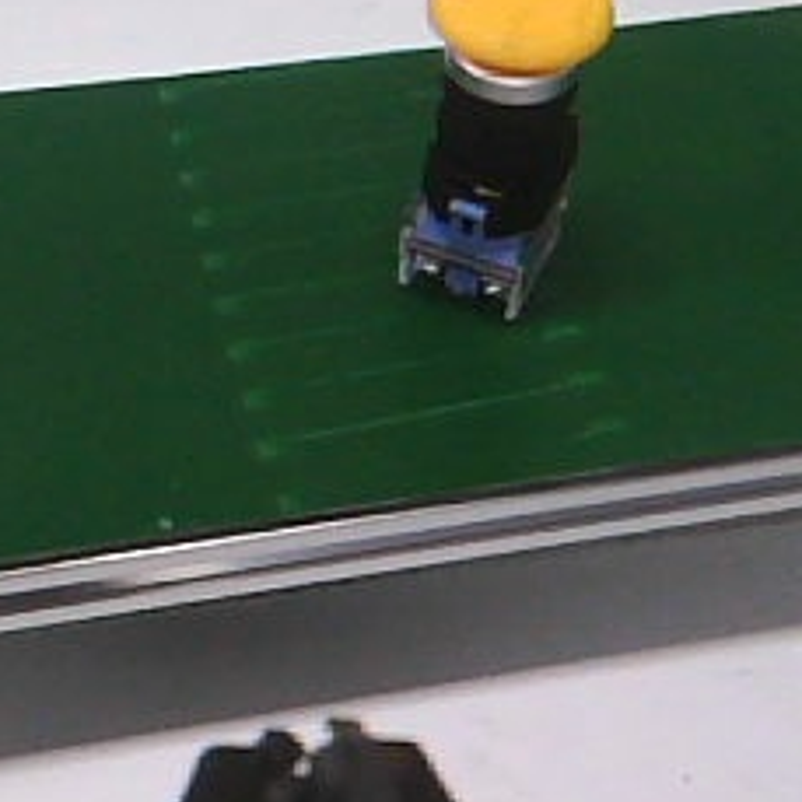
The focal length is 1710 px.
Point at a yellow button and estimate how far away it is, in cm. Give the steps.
Location: (520, 12)
Endpoints: (432, 10), (611, 10)
Span in pixels = 611 - 432 = 179 px
True span ≈ 3.5 cm
Depth = focal length * true span / span in pixels = 1710 * 3.5 / 179 = 33.4 cm
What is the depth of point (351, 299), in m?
0.393
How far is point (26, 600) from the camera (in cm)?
34.7
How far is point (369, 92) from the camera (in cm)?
44.1
